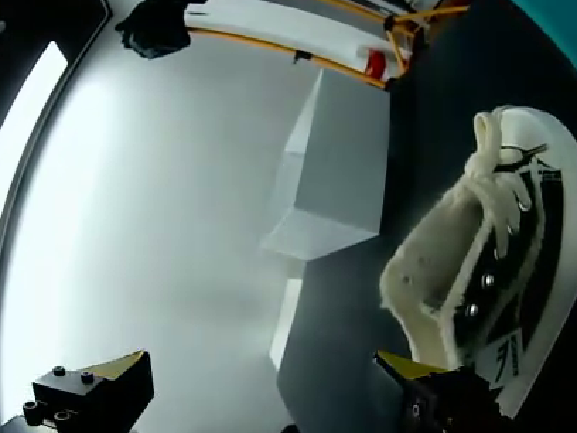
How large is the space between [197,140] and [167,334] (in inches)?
45.49

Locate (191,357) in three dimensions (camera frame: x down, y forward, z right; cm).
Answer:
(78.1, 147.6, -53.8)

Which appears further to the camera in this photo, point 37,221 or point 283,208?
point 37,221

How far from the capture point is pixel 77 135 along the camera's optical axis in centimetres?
159.0

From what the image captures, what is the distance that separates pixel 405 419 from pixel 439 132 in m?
0.359

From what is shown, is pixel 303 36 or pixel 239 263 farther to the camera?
pixel 303 36

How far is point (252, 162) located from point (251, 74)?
67.4cm

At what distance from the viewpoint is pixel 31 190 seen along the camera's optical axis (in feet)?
4.775

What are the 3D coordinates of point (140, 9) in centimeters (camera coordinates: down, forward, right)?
(-114.3, 116.7, -73.8)

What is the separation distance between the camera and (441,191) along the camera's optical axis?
31.4 centimetres

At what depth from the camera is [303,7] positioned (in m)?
1.763

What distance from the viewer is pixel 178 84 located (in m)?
1.788

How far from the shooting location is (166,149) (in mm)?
1678

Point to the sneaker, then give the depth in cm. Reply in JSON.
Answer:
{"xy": [488, 256], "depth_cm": 12.9}

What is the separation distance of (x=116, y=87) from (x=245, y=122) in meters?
0.980

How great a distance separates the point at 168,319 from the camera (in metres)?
1.494

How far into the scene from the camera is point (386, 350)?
0.323 metres

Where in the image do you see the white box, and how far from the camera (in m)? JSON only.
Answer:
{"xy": [348, 179], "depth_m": 0.457}
